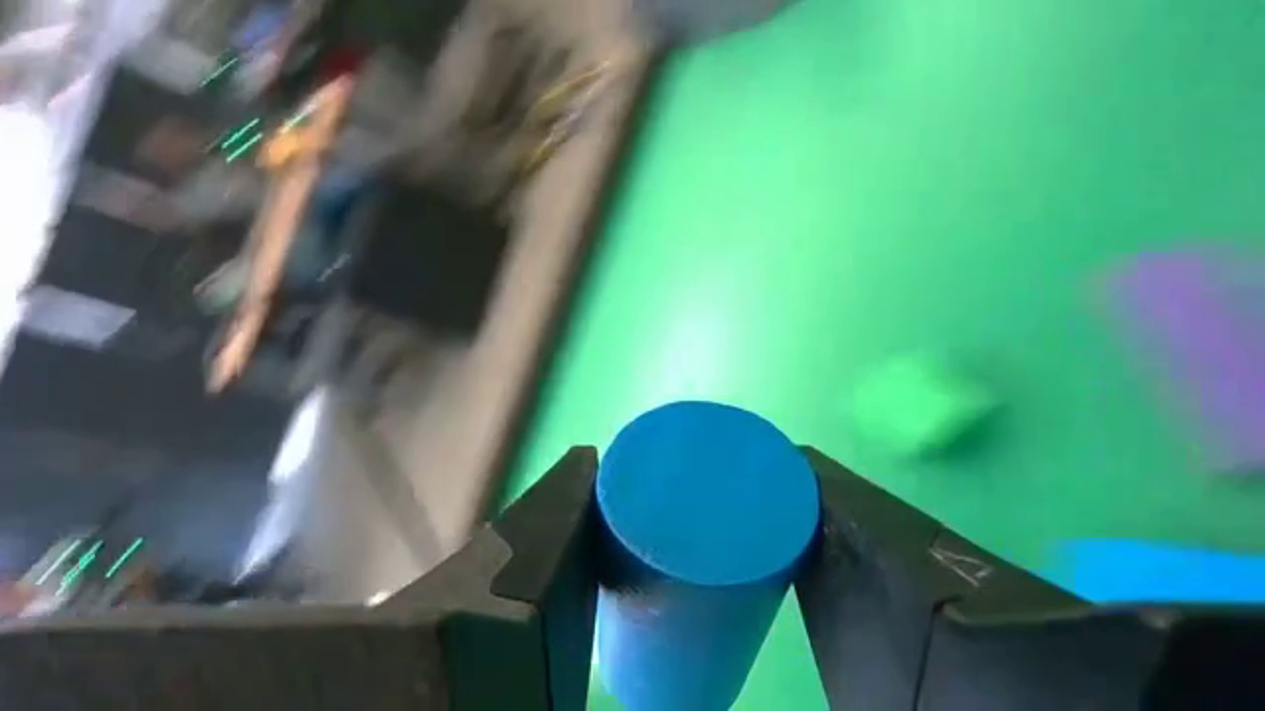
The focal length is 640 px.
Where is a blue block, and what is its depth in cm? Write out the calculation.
Location: (708, 496)
Opposite edges: (605, 556), (801, 556)
Size in the image = 801 - 605 = 196 px
True size ≈ 2.5 cm
Distance from the camera = focal length × true size / size in the image = 640 × 2.5 / 196 = 8.2 cm
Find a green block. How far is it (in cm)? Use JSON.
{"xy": [920, 405], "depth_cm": 23.9}
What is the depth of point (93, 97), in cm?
268.7
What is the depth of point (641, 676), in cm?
10.2
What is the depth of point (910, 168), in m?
0.30
